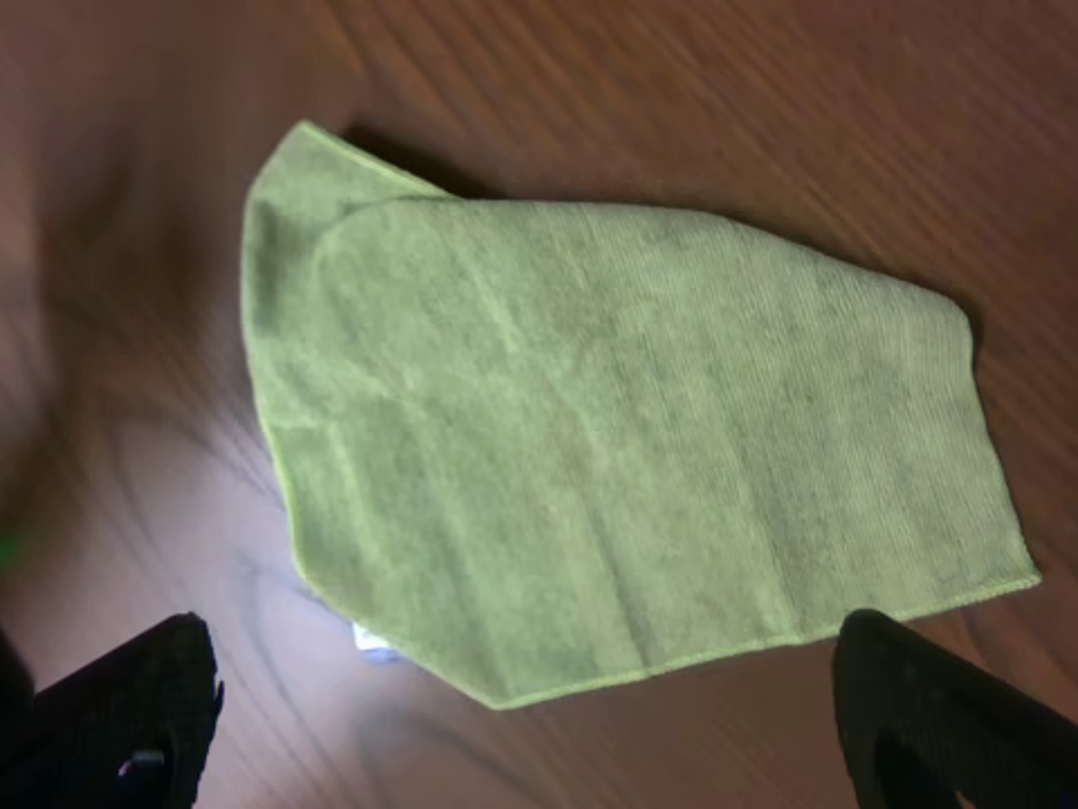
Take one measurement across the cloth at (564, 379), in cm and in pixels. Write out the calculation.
Physical span ≈ 29.6 cm
Endpoints: (271, 446), (937, 296)
Span in pixels = √((937 − 271)² + (446 − 296)²) = 683 px
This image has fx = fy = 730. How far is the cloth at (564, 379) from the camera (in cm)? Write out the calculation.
Distance from the camera = focal length × physical span / span in pixels = 730 × 29.6 / 683 = 31.6 cm
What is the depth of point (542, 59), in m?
0.310
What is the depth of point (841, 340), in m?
0.281
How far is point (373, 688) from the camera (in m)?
0.354
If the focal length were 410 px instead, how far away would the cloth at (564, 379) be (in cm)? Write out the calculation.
Distance from the camera = focal length × physical span / span in pixels = 410 × 29.6 / 683 = 17.8 cm
